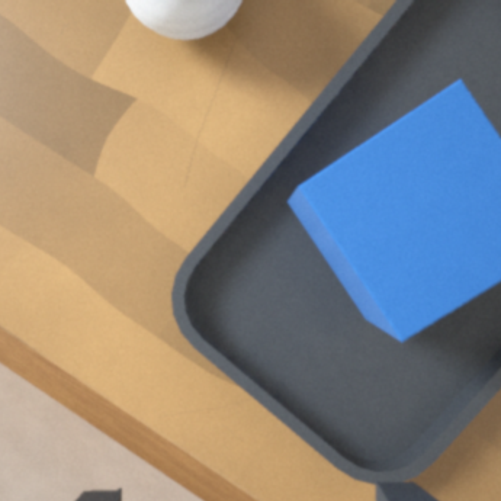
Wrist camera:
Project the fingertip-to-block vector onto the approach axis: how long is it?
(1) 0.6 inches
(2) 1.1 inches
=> 2
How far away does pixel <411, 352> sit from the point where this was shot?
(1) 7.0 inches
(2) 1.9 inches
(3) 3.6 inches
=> 1
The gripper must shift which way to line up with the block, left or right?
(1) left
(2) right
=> 2
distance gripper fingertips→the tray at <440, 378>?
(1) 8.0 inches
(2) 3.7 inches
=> 2
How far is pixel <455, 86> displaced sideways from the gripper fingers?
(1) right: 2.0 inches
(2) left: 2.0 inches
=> 1
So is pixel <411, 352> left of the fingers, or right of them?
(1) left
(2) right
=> 2
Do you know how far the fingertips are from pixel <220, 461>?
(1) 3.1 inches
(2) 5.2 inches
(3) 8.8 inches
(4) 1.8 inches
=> 1
